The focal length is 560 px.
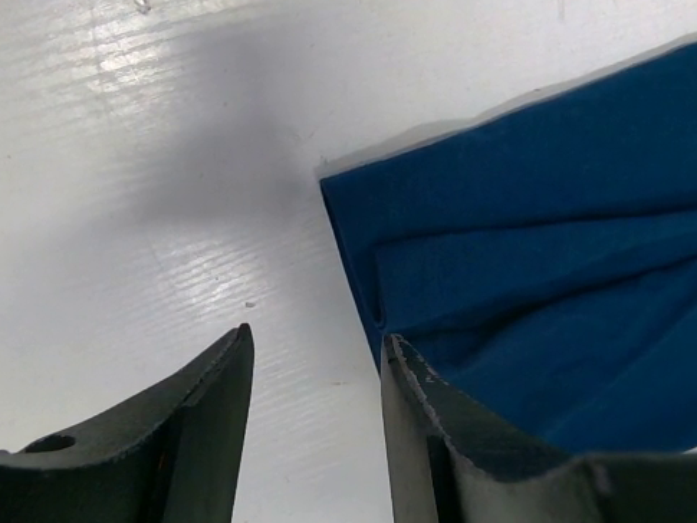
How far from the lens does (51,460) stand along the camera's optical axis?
6.2cm

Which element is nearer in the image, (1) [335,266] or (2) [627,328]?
(1) [335,266]

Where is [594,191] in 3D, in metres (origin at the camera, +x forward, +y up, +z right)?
(0.247, 0.030, 0.107)

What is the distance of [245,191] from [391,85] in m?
0.069

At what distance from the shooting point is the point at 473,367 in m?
0.250

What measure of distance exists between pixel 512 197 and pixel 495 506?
0.682 feet

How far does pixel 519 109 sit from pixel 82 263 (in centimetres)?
18.3

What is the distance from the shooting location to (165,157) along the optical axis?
20.6 centimetres

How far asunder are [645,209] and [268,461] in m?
0.209

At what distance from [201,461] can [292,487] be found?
0.624 feet

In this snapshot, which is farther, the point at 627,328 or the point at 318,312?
the point at 627,328

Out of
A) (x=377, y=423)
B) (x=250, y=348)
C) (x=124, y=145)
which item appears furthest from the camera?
(x=377, y=423)

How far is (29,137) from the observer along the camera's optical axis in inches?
7.60

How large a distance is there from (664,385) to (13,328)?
309 millimetres

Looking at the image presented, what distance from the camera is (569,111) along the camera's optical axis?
235mm

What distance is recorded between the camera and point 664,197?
257mm

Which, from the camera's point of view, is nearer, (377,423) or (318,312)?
(318,312)

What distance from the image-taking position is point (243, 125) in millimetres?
209

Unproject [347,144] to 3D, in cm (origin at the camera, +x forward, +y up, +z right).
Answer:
(22.0, 4.5, -0.1)

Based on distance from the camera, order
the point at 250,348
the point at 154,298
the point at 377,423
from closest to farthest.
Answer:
the point at 250,348
the point at 154,298
the point at 377,423

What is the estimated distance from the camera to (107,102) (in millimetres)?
196

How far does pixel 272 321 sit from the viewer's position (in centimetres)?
23.7

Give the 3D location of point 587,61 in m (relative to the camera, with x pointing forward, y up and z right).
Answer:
(0.231, 0.081, 0.097)
